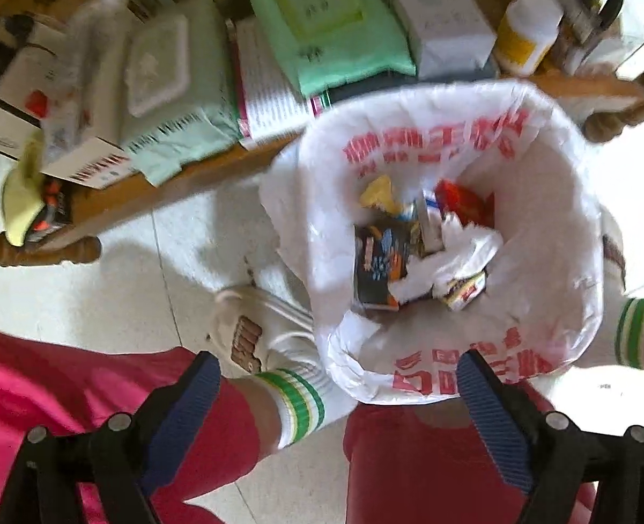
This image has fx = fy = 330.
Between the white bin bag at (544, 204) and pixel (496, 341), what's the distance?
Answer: Best guess: 129 millimetres.
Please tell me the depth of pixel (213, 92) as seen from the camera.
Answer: I'd estimate 233 millimetres.
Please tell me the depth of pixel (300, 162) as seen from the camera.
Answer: Looks like 229 millimetres.
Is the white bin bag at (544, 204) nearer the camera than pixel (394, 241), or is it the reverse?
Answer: the white bin bag at (544, 204)
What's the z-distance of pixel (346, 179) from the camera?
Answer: Maybe 295 millimetres.
